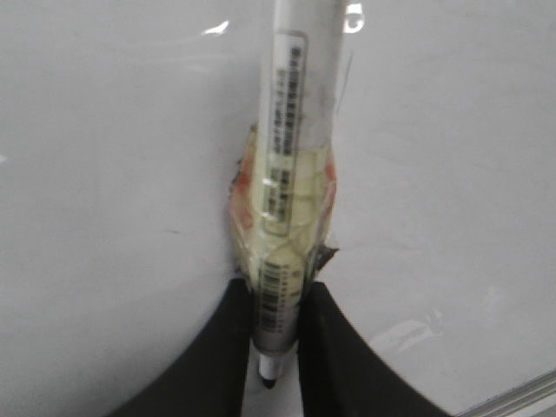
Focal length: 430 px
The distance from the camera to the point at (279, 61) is 73mm.
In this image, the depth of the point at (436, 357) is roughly 149mm.
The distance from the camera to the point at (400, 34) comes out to 118mm.
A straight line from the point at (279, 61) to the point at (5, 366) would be 115mm long.
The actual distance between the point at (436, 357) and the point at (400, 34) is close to 107mm.
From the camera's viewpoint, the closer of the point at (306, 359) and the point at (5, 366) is the point at (306, 359).
